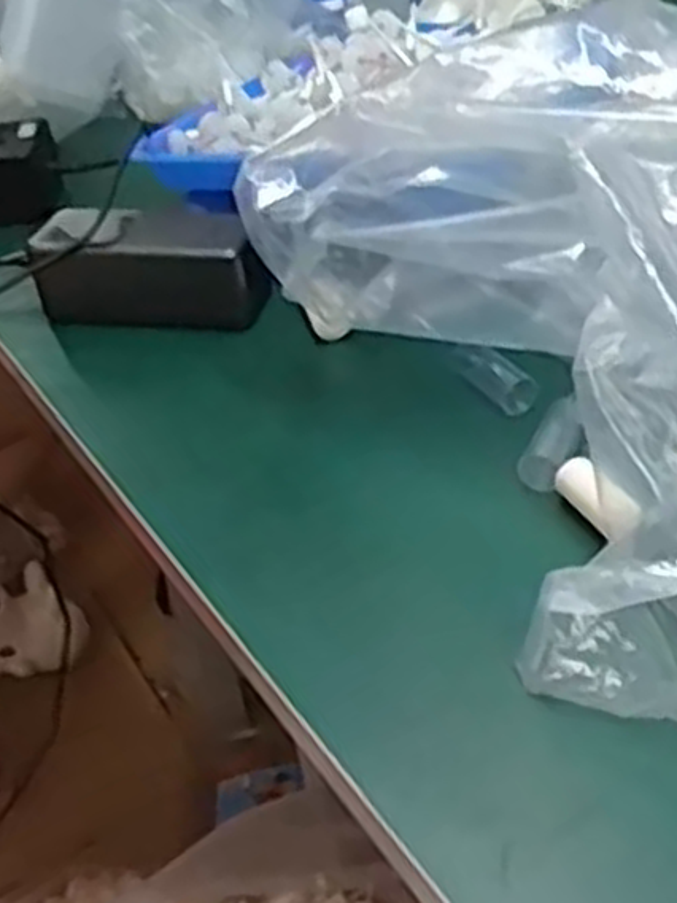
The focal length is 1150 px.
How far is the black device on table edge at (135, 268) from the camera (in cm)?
66.4
